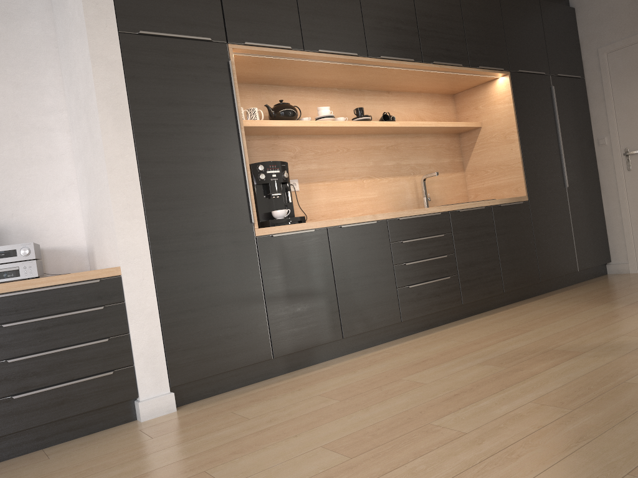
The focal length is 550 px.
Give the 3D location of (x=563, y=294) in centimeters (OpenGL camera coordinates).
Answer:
(200, -46, -453)

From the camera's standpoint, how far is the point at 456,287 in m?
4.01

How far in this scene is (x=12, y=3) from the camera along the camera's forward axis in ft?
9.88

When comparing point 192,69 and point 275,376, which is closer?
point 192,69

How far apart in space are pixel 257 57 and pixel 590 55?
3594 millimetres

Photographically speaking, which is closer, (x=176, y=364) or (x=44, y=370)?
(x=44, y=370)

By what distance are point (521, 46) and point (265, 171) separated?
281cm

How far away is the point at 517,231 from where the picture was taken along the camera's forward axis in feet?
14.7

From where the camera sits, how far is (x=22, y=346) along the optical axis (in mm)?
2381

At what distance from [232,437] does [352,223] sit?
1657 millimetres

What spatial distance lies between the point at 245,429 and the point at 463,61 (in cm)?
325

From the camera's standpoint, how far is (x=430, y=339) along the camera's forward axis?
139 inches

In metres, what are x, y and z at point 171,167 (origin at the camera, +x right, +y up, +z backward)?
(-0.76, 0.37, -2.83)

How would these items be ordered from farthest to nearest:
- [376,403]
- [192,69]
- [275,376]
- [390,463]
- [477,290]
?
[477,290] > [275,376] > [192,69] > [376,403] > [390,463]

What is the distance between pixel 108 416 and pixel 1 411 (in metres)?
0.46

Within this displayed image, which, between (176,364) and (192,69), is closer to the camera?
(176,364)

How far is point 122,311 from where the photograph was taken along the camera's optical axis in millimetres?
2637

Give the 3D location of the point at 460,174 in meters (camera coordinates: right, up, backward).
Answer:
(1.29, 0.59, -5.04)

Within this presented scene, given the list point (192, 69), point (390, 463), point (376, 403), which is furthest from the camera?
point (192, 69)

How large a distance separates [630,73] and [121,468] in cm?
517

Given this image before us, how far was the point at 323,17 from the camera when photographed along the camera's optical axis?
11.5ft

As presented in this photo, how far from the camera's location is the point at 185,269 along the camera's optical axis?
2.83 meters

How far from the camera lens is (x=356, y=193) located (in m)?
4.31
